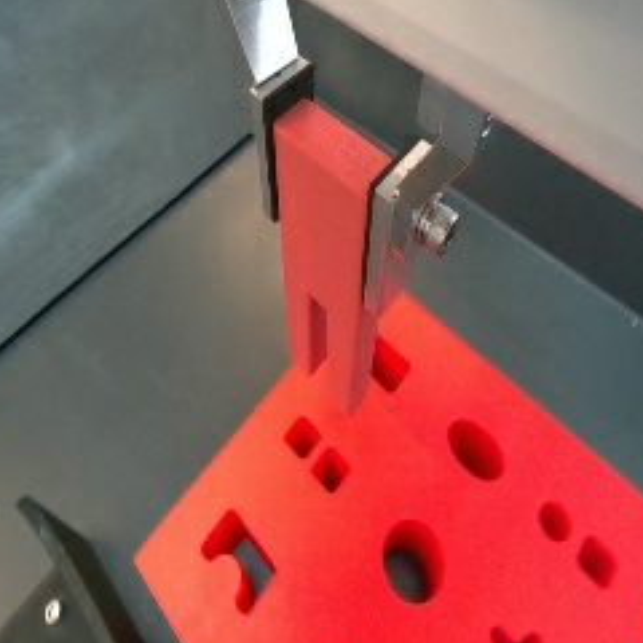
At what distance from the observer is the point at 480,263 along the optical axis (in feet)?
1.325

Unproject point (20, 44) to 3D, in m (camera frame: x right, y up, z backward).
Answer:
(-0.278, 0.192, -0.378)

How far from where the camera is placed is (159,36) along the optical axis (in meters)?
0.441

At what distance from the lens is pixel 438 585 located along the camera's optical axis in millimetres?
243

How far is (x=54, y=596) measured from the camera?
278mm

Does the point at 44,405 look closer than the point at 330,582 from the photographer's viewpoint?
No

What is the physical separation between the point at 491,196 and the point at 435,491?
0.259m

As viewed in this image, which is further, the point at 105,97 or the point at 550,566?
the point at 105,97

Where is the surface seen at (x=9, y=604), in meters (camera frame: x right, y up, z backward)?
(-0.213, -0.145, -0.277)

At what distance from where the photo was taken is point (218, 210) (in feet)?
1.449

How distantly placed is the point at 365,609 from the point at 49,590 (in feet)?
0.717

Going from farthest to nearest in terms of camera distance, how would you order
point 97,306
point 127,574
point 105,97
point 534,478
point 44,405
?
point 105,97 > point 97,306 > point 44,405 > point 127,574 > point 534,478

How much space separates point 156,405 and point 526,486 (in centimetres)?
27.7

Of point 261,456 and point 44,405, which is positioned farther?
point 44,405

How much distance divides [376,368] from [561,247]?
0.679ft

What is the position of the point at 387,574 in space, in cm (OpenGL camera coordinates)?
(4.4, -12.8, -28.0)

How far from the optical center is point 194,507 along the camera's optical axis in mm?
255

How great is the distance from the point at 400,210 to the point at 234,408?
25.8cm

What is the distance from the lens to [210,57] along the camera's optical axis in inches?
18.52

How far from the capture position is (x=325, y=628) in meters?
0.225

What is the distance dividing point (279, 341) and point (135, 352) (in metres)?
0.129

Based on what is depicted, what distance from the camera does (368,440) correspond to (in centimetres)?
27.3

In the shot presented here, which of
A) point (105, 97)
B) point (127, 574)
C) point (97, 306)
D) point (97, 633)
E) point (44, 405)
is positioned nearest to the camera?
point (97, 633)
